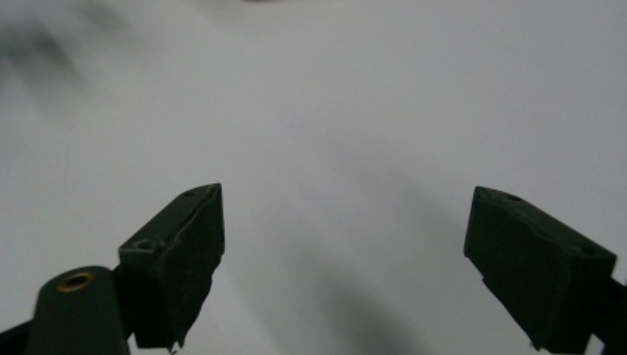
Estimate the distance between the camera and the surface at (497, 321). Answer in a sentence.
Looking through the camera, the surface at (497, 321) is about 13.5 centimeters away.
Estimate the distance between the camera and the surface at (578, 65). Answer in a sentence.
Looking through the camera, the surface at (578, 65) is about 21.5 centimeters away.
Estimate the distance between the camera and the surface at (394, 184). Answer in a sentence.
Looking through the camera, the surface at (394, 184) is about 17.9 centimeters away.
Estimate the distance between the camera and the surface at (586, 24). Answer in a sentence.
Looking through the camera, the surface at (586, 24) is about 23.8 centimeters away.
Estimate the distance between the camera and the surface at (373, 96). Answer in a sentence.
Looking through the camera, the surface at (373, 96) is about 21.9 centimeters away.
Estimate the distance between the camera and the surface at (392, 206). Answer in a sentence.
Looking through the camera, the surface at (392, 206) is about 17.2 centimeters away.
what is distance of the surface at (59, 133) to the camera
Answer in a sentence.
The camera sees the surface at (59, 133) at a depth of 23.4 centimeters.
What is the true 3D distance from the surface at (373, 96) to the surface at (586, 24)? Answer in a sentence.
The distance separating the surface at (373, 96) and the surface at (586, 24) is roughly 17.3 centimeters.
